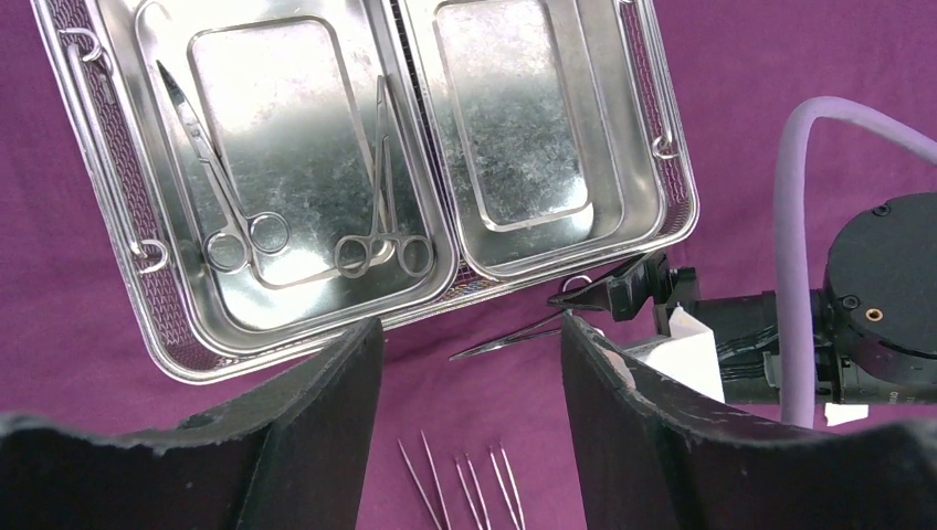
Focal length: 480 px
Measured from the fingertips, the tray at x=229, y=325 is 21 cm away.
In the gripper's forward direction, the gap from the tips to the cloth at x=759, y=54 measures 34 cm.
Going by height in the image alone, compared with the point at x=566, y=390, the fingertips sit higher.
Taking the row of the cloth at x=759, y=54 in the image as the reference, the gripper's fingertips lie below it.
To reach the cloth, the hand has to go right.
